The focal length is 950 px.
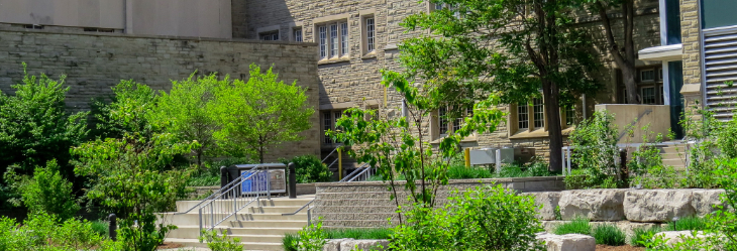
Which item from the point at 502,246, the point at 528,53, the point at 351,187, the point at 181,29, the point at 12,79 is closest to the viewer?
the point at 502,246

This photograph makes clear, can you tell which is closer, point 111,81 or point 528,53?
point 528,53

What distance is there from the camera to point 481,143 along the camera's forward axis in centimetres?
2731

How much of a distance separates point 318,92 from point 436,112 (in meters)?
5.98

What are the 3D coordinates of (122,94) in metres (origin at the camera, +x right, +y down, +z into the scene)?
(-7.02, -0.89, 27.14)

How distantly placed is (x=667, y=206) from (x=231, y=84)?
20.3 meters

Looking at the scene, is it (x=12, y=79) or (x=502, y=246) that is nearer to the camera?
(x=502, y=246)

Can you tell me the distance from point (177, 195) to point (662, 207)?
46.2 ft

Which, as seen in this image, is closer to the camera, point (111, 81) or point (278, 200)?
point (278, 200)

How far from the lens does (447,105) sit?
23.7 m

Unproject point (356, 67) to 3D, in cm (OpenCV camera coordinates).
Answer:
(-40, -200, 3246)

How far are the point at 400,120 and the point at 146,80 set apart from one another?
22.5 m

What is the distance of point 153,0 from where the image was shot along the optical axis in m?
34.0

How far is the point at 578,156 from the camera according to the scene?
1642 cm

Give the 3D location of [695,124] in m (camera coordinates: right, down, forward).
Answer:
(5.23, -0.02, 15.20)

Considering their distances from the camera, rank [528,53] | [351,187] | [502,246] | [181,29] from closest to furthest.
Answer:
[502,246] < [351,187] < [528,53] < [181,29]

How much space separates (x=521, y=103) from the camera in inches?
903

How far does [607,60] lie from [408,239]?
17694mm

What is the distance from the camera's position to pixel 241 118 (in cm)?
2730

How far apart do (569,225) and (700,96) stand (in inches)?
252

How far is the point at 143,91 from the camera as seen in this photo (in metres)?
28.5

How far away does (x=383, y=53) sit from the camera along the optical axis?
31.1 m

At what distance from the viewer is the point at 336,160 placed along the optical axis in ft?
109
